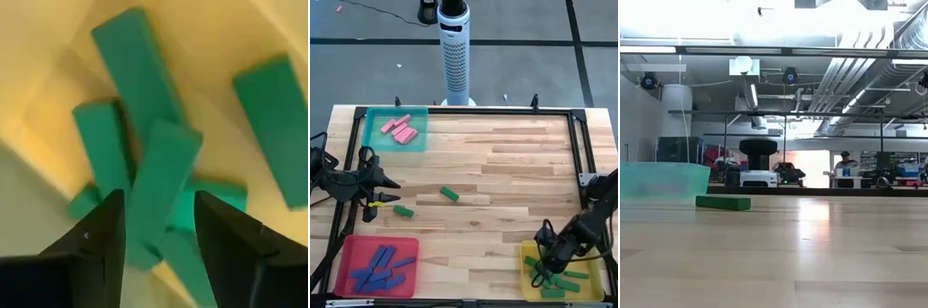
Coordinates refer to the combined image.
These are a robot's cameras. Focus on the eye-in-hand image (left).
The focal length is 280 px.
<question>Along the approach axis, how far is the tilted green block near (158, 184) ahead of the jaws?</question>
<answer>approximately 0.035 metres</answer>
